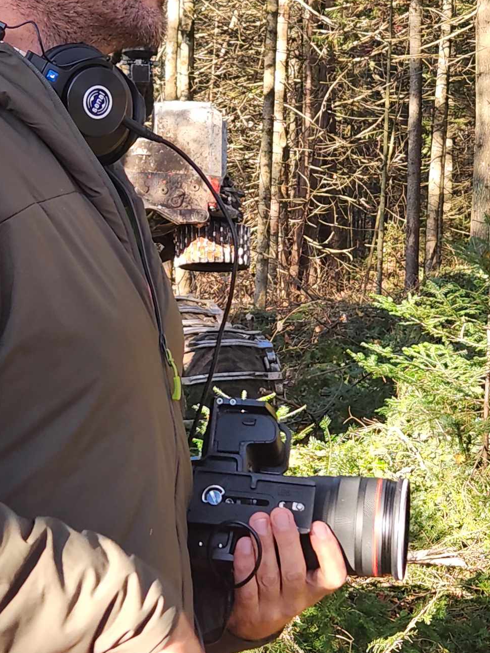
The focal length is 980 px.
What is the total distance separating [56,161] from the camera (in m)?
1.47

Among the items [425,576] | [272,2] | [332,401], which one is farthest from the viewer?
[272,2]

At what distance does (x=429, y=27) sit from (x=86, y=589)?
22199 mm

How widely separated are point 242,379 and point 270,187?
12248 millimetres

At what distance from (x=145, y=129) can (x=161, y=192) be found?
13.3 ft

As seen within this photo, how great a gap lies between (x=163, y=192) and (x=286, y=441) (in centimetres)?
390

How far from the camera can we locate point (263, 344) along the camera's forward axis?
661cm

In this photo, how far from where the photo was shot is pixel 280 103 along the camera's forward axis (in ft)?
59.9

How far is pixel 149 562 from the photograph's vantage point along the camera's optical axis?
1473mm

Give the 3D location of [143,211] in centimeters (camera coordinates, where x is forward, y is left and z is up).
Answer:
(182, 19, 21)

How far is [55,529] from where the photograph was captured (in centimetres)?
123

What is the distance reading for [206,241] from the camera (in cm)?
598

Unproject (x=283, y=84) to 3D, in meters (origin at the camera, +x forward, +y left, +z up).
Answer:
(18.19, -0.72, 4.53)

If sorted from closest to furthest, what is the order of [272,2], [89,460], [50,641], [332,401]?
[50,641] → [89,460] → [332,401] → [272,2]

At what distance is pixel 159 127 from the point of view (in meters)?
5.81

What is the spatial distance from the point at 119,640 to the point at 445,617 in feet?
11.8

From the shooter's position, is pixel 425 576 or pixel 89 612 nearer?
pixel 89 612

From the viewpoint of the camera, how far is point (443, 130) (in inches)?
925

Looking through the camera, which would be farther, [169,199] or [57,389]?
[169,199]

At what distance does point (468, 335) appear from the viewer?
5.75 meters

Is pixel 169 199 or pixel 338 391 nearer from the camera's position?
pixel 169 199

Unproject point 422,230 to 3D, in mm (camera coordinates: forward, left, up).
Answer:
(29915, -5412, 2923)

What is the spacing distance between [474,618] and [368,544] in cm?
308
